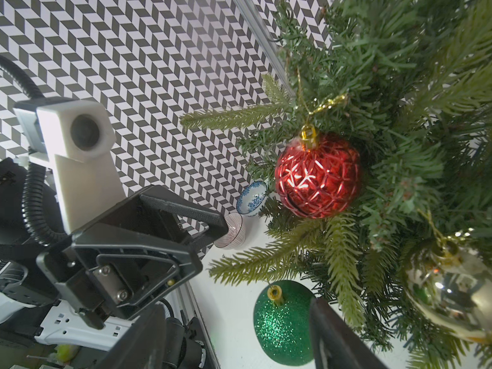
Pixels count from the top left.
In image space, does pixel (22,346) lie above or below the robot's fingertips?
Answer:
Below.
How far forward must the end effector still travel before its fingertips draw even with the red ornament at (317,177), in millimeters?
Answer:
56 mm.
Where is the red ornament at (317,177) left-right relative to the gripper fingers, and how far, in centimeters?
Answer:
Right 5.6 cm.
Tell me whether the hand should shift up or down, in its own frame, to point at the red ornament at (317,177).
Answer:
Up.
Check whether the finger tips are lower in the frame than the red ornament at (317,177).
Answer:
Yes.
